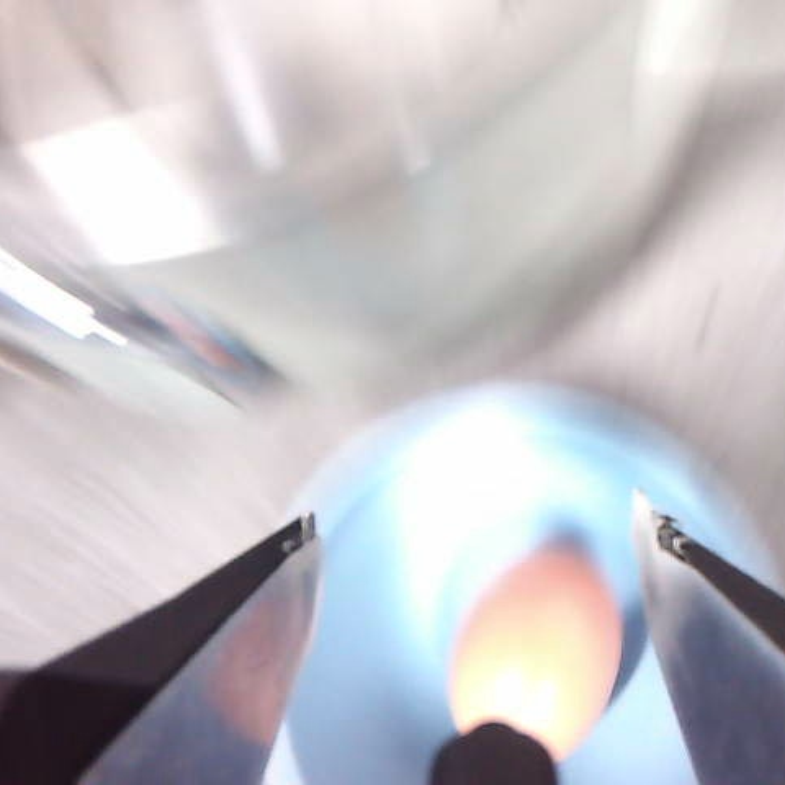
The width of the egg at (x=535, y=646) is 1.5 in.
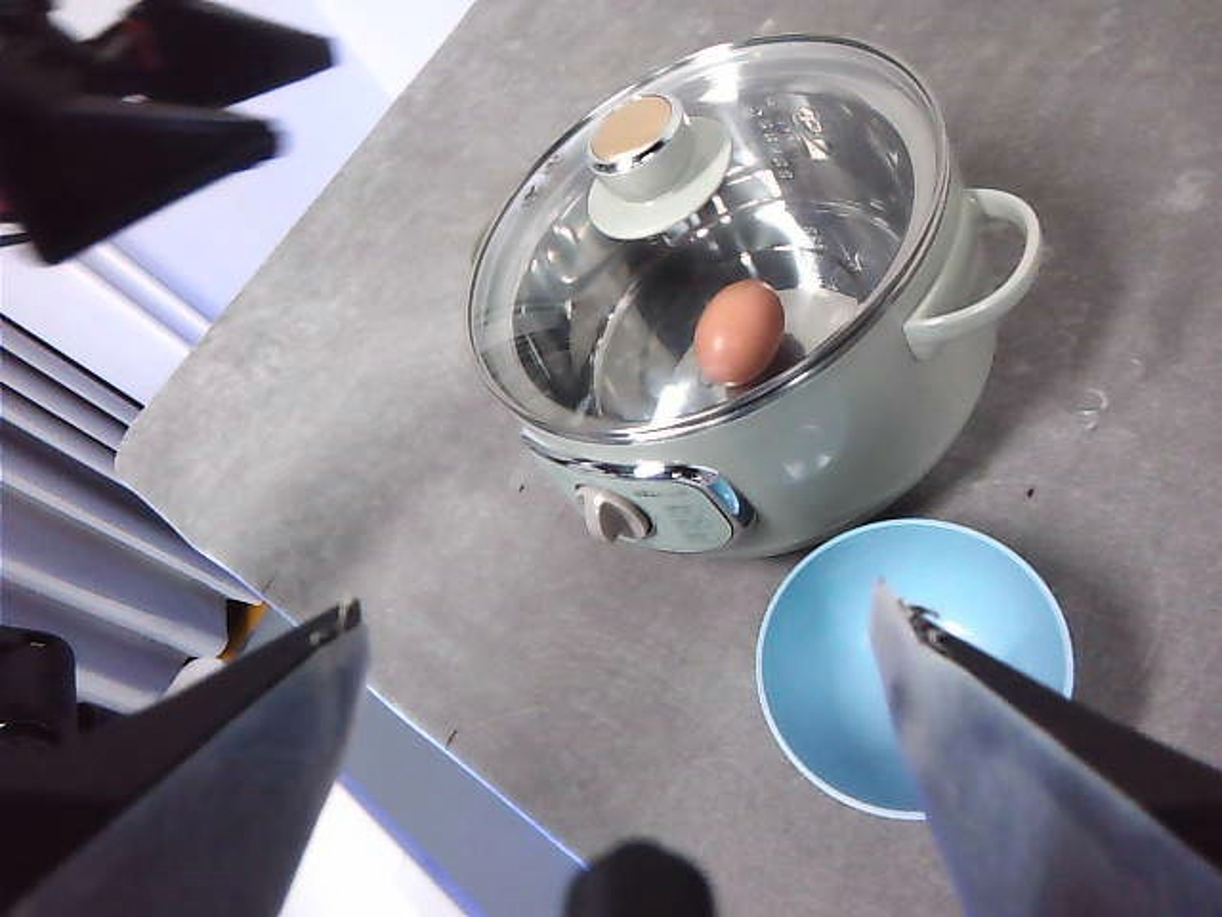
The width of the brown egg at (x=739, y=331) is 1.7 in.
